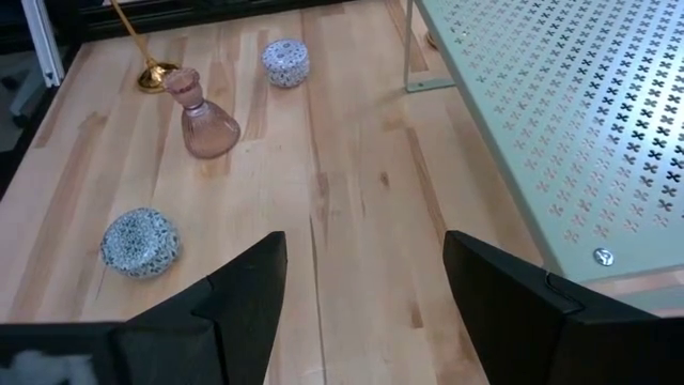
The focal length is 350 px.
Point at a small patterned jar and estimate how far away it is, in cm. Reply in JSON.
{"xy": [285, 54], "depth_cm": 44.8}
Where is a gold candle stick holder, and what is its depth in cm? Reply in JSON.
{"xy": [151, 78], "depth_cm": 50.2}
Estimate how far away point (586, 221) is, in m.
0.18
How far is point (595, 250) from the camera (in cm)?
17.5
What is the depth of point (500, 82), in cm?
24.8
